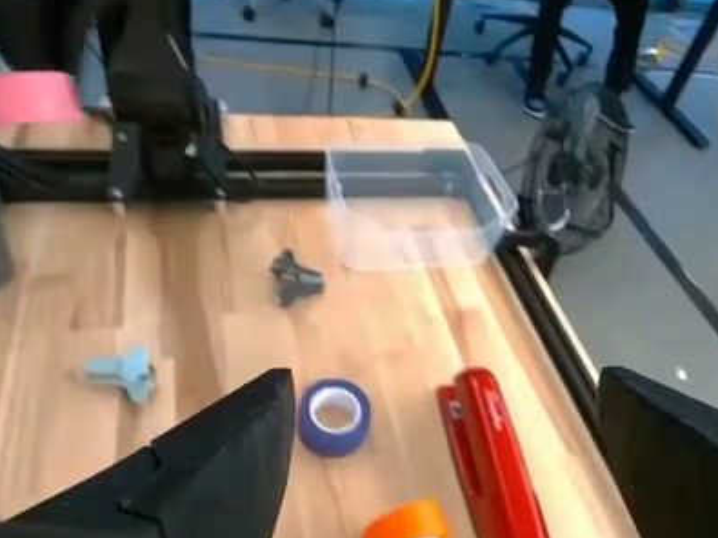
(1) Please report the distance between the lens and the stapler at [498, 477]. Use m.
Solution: about 0.436 metres
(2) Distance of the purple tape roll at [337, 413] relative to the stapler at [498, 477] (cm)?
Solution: about 14.6 centimetres
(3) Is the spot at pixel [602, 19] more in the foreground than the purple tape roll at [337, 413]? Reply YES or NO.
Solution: NO
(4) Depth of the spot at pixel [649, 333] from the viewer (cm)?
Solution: about 194.8 centimetres
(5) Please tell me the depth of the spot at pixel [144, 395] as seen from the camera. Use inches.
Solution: about 19.6 inches
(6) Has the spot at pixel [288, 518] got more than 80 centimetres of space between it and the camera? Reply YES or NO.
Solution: NO
